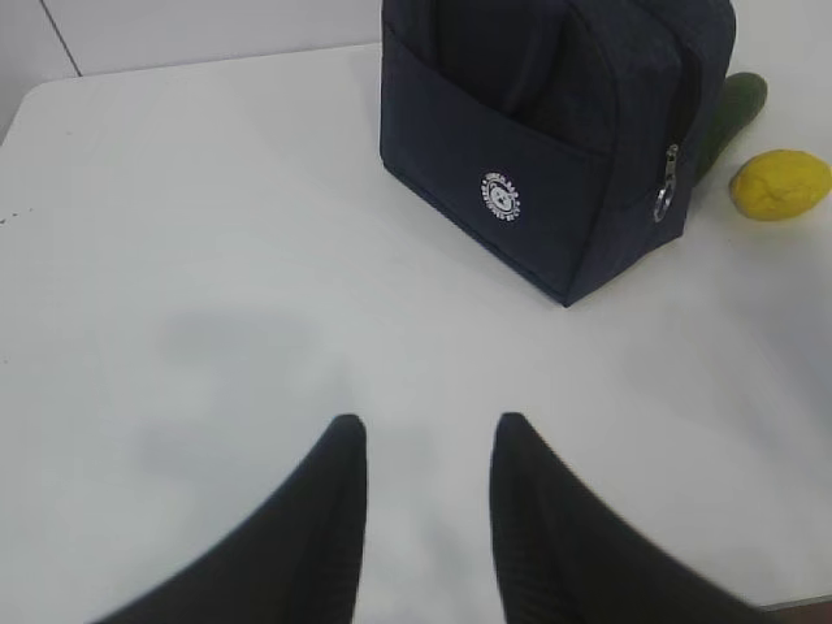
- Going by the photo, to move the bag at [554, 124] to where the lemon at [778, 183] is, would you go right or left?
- right
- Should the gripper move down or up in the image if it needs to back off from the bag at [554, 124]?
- down
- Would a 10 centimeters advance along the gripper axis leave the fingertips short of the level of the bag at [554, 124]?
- yes
